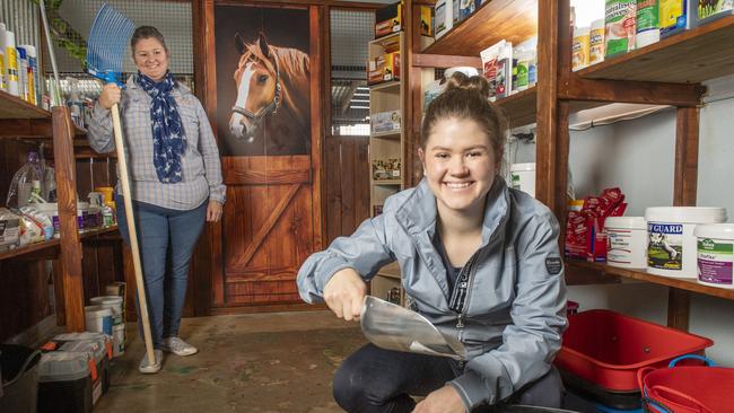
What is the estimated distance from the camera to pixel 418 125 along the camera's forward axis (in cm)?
259

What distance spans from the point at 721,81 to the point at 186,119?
210 cm

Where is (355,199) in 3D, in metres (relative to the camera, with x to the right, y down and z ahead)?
(-0.08, -0.05, 3.46)

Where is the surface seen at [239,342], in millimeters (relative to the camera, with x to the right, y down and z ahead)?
(-691, 740, 2686)

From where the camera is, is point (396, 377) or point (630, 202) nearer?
point (396, 377)

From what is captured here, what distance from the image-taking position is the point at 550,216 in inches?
46.0

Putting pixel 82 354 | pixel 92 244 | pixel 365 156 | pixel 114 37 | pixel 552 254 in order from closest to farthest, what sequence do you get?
pixel 552 254 → pixel 82 354 → pixel 114 37 → pixel 92 244 → pixel 365 156

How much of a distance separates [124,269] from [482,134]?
258 centimetres

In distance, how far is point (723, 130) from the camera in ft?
4.75

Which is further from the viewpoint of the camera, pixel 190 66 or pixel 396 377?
pixel 190 66

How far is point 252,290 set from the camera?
3338 millimetres

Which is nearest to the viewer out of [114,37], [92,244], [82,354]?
[82,354]

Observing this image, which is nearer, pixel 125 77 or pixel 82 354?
pixel 82 354

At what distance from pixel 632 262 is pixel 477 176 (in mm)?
559

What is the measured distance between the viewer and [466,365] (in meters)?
1.06

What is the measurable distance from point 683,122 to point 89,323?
2.43m

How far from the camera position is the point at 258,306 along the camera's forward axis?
11.0 feet

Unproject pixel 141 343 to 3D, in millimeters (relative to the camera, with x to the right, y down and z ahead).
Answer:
(-1206, 734, 2643)

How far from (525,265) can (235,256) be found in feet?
8.22

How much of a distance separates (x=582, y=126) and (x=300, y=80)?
1.92m

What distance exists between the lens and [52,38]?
9.50 feet

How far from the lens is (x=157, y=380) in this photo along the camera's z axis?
214 cm

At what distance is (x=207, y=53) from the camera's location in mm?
3146
